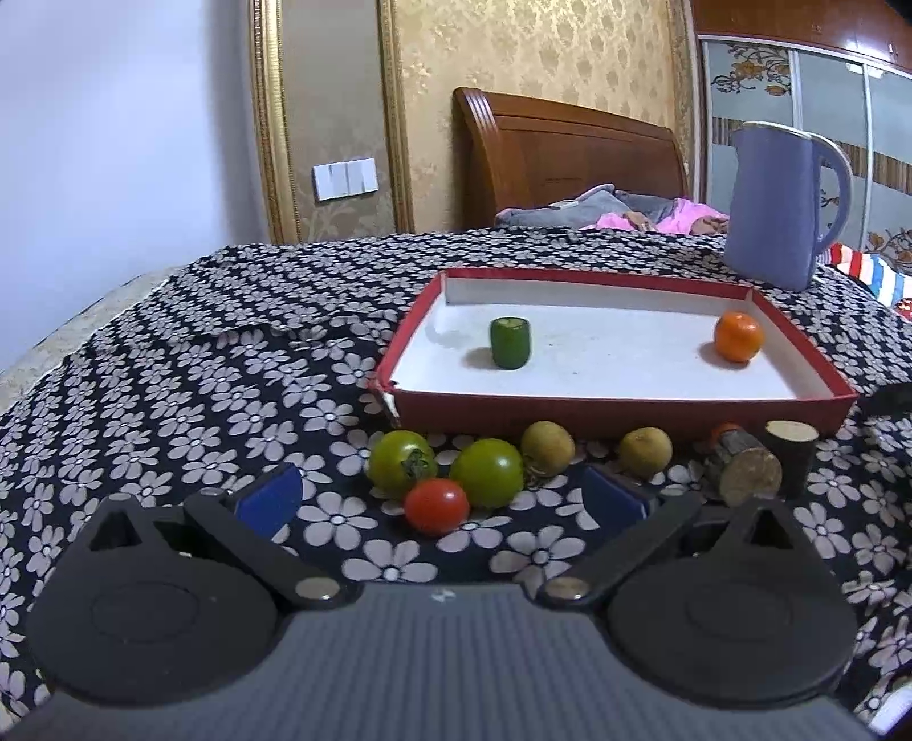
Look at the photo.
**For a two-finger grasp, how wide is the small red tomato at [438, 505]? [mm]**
27 millimetres

